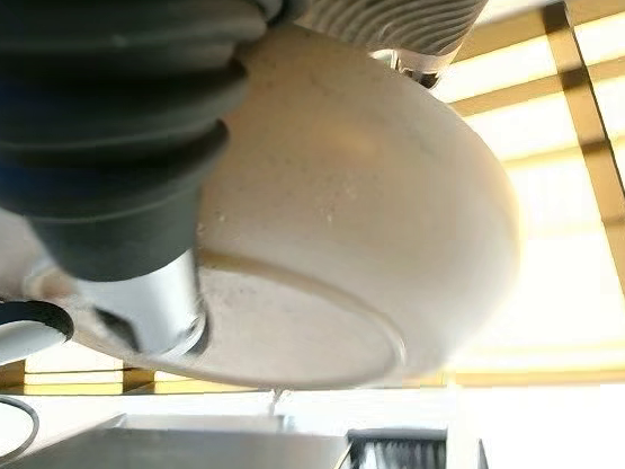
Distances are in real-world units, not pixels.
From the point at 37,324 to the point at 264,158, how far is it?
0.521 ft

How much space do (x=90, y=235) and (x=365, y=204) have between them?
6.2cm

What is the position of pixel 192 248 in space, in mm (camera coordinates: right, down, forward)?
(-31, 4, 89)

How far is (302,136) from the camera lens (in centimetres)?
8.2

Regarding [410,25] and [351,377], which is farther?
[351,377]

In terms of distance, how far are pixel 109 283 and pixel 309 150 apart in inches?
2.20

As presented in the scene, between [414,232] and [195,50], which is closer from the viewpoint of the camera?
[195,50]

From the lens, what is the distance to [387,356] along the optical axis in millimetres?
154

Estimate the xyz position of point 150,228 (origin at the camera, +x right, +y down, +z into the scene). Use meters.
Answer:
(-0.033, -0.001, 0.071)

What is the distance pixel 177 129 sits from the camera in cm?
5.8

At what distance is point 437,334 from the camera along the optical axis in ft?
0.473

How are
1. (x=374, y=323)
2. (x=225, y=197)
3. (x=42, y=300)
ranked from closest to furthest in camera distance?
(x=225, y=197), (x=374, y=323), (x=42, y=300)

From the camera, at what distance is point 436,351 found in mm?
154

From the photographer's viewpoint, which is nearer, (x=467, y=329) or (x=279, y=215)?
(x=279, y=215)

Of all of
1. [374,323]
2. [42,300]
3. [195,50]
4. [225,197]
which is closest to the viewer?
[195,50]

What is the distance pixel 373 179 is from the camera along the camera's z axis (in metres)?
0.091

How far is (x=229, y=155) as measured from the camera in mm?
86

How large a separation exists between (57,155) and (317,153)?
5.0cm

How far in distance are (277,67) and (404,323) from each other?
0.098 metres

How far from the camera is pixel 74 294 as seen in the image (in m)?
0.180

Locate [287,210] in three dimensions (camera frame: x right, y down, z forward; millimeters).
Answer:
(-6, -6, 92)

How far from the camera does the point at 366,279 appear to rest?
0.343 feet

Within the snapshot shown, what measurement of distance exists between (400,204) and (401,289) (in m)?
0.030
